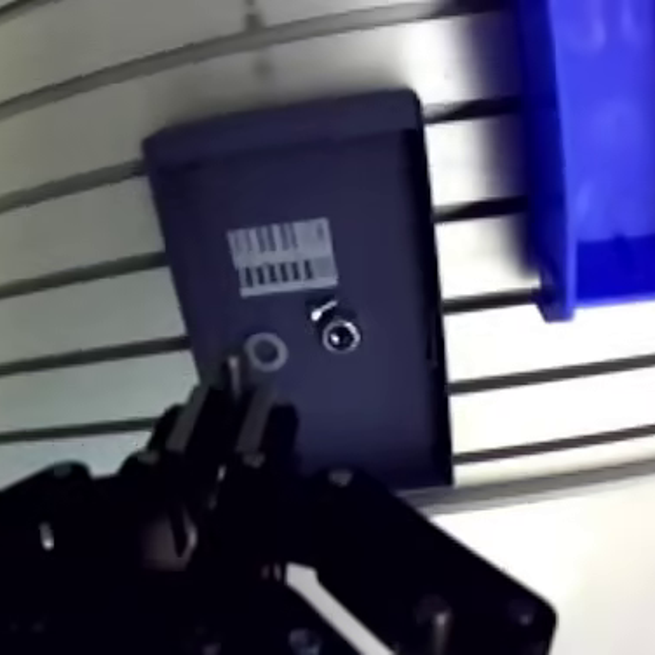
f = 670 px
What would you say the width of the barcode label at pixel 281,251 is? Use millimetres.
35 millimetres wide.

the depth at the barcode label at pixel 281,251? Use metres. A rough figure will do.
The barcode label at pixel 281,251 sits about 0.33 metres away.

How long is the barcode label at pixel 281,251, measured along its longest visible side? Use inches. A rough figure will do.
That's around 2 inches.

